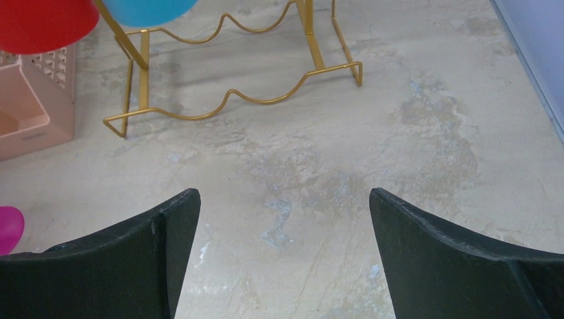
L/R offset to the pink cup at (x=12, y=224) from the tips? I need it in millimetres. Digits only. Count right as positive.
Answer: -341
How far away along the pointing direction is the pink cup at (x=12, y=224) from the gripper fingertips? I need it in millimetres. Digits only.
Answer: 83
Lateral shift needed to align the end effector with the blue cup at (x=145, y=18)? I need it in millimetres. Digits only. Use signs: + is right.
Answer: -111
What is the projected distance from the fingertips to the blue cup at (x=145, y=18) along the approach direction? I need it in millimetres. Digits only.
Answer: 151
